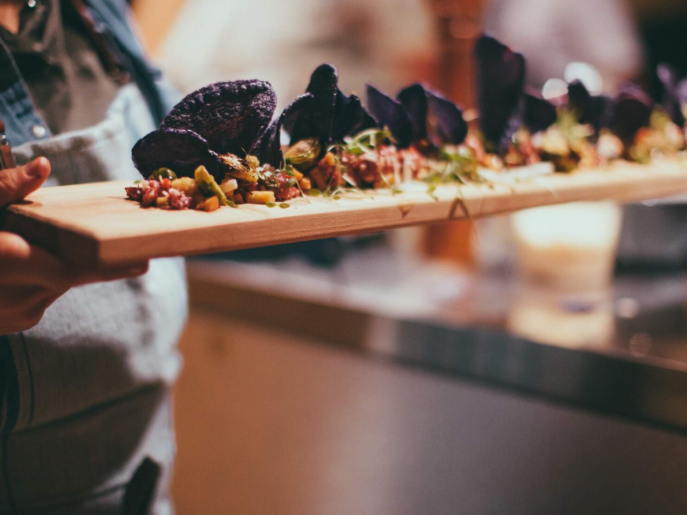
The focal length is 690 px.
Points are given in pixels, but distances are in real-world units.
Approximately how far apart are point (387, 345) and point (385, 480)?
22 centimetres

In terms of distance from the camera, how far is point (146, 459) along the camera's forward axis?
83 cm

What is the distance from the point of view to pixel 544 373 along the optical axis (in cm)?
97

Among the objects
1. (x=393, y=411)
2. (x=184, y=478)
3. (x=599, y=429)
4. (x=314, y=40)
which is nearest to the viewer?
(x=599, y=429)

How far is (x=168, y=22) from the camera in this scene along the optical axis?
1995mm

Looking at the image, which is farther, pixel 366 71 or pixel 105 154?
pixel 366 71

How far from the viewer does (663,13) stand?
107 inches

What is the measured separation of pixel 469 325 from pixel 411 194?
419mm

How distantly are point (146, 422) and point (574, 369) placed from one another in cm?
57

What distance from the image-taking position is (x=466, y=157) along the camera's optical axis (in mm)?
798

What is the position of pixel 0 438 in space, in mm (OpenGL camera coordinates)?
(-361, -190, -722)

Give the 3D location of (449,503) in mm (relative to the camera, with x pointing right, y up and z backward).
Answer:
(163, -380, -1073)

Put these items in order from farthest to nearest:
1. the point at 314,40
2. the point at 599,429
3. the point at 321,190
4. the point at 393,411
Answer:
the point at 314,40 > the point at 393,411 > the point at 599,429 > the point at 321,190

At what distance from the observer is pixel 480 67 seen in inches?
32.8

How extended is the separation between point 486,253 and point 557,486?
671 millimetres

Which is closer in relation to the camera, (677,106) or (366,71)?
(677,106)

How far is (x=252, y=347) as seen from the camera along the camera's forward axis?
4.43 feet

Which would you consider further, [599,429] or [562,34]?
[562,34]

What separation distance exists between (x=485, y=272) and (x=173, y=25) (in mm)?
1343

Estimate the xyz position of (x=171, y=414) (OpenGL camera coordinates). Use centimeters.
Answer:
(-25, -22, -98)

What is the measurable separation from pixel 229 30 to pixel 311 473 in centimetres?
200

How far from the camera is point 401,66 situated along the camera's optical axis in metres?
3.15

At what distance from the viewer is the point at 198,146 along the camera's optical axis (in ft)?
1.89
